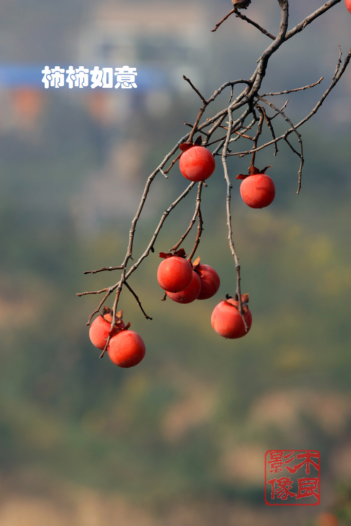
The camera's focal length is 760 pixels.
the ripe orange persimmon at pixel x=232, y=318 grip opening: 0.06 metres
the cluster of persimmon at pixel x=189, y=273 overall length: 0.29 metres
the persimmon fruit at pixel x=257, y=188 breadth: 0.05 metres
